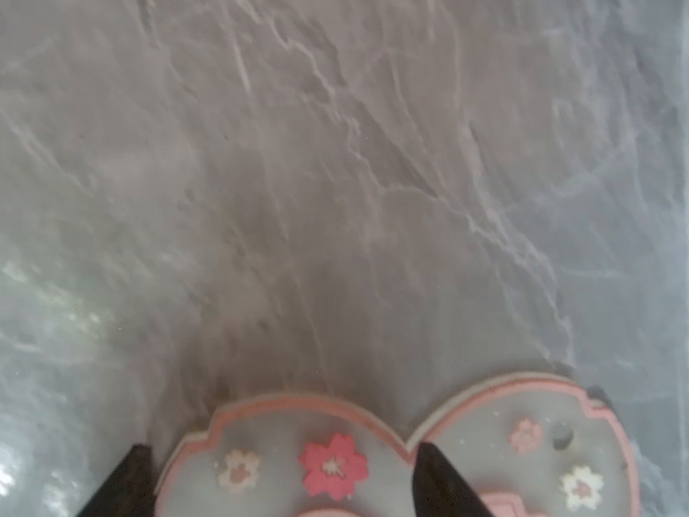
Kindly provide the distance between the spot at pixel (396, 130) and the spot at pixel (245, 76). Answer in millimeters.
36

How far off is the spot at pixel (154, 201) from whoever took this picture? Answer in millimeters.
89

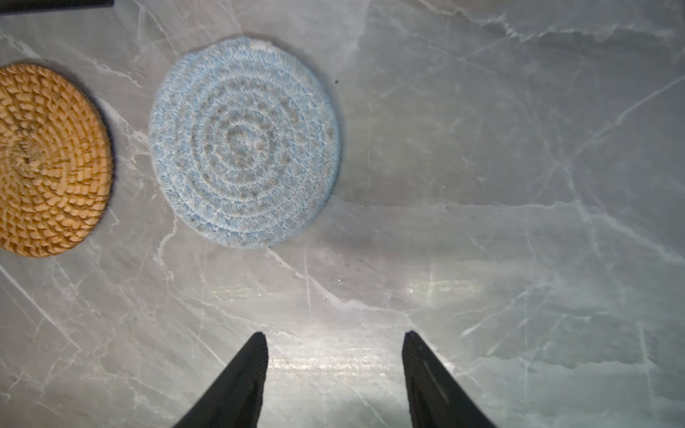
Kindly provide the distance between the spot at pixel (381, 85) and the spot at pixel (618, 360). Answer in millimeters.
181

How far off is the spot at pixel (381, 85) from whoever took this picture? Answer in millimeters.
124

